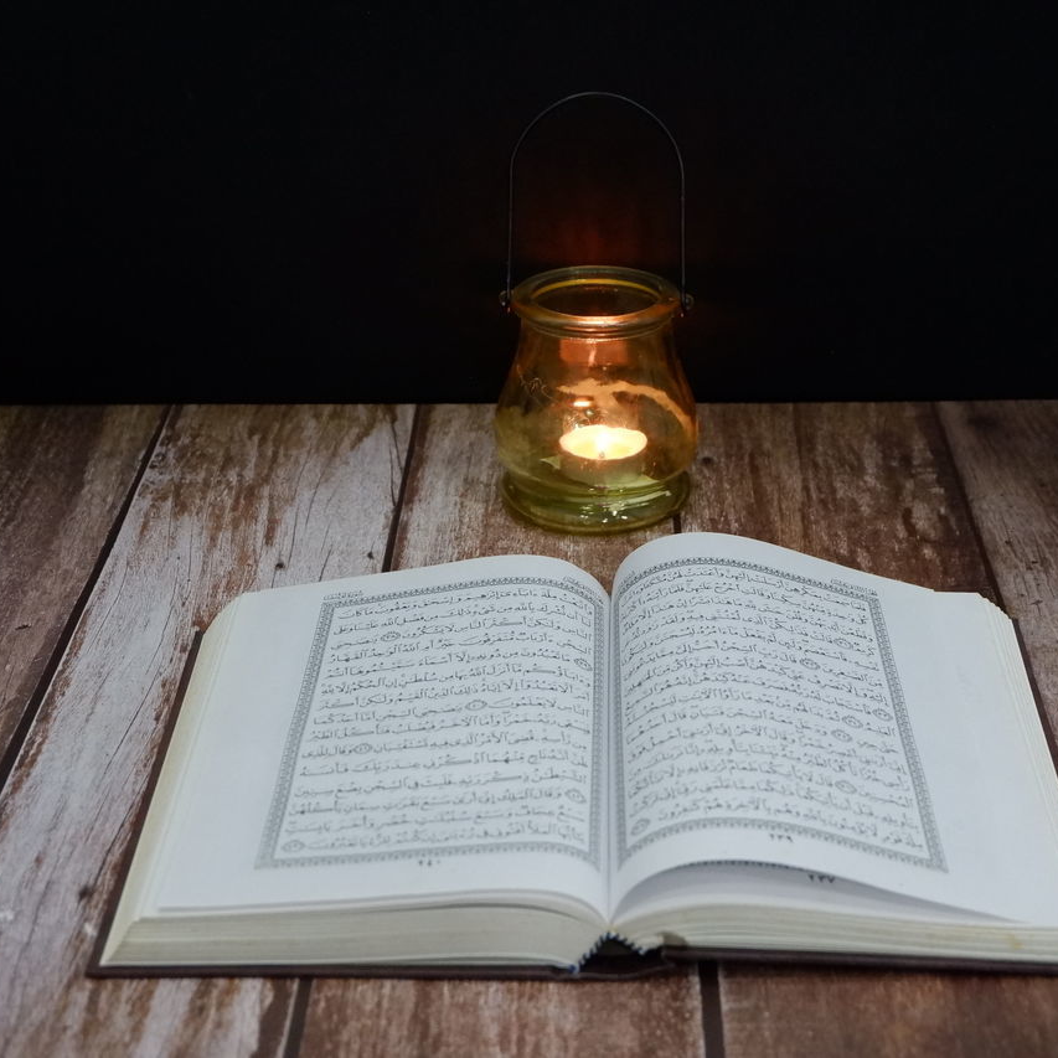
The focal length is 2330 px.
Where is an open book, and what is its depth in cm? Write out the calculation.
Position in the image: (610, 773)
Opposite edges: (158, 780), (1054, 773)
Apparent size = sqrt((1054 - 158)**2 + (780 - 773)**2) = 896 px
Real size ~ 32.4 cm
Distance = focal length * real size / apparent size = 2330 * 32.4 / 896 = 84.3 cm
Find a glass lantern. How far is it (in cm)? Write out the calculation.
Position in the image: (595, 388)
Opposite edges: (593, 531), (599, 92)
Apparent size = sqrt((599 - 593)**2 + (531 - 92)**2) = 439 px
Real size ~ 19.9 cm
Distance = focal length * real size / apparent size = 2330 * 19.9 / 439 = 105.6 cm
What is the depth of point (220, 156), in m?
1.131
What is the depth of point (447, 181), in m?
1.130
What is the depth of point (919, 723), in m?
0.874
